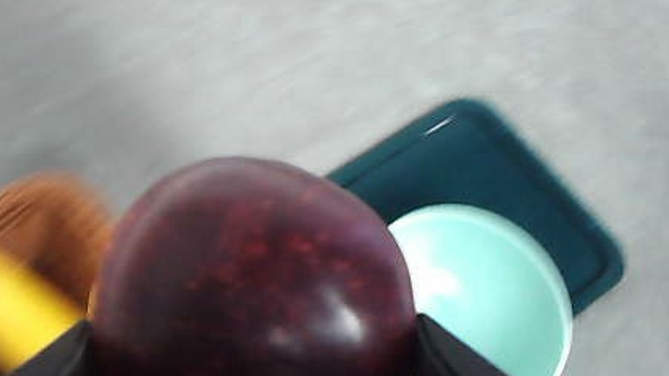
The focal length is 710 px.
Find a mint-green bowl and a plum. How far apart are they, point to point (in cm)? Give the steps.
Mint-green bowl: at (486, 282), depth: about 43.8 cm
Plum: at (253, 310), depth: about 9.7 cm
Gap in the image plane: about 15.1 cm
Depth gap = 43.8 - 9.7 = 34.1 cm
Distance = sqrt(gap in the image plane^2 + depth gap^2) = sqrt(15.1^2 + 34.1^2) = 37.3 cm
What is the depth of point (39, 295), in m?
0.401
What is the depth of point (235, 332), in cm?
9.7
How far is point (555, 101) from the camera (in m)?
0.530
